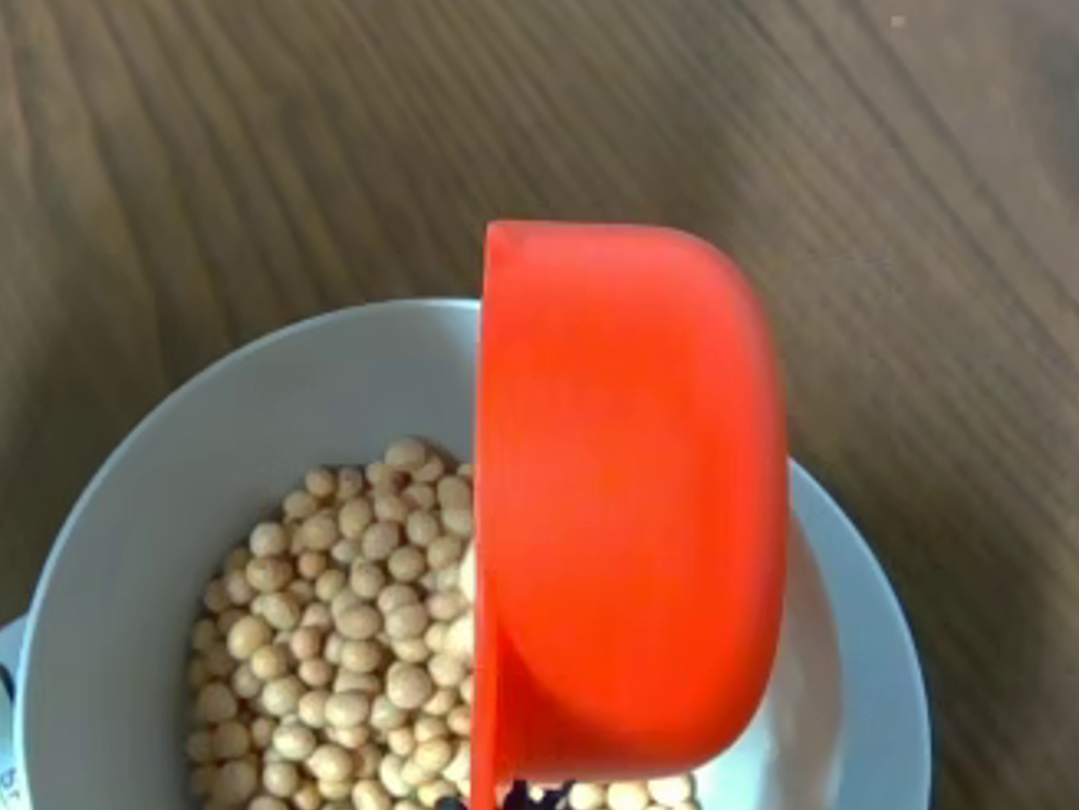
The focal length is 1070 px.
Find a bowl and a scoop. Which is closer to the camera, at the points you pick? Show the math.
Bowl: pixel (356, 380), depth: about 18.1 cm
Scoop: pixel (626, 367), depth: about 9.8 cm
Compare the depths: 9.8 < 18.1
Answer: scoop
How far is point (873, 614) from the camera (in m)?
0.198
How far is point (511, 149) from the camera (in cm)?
28.3
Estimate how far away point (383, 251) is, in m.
0.275
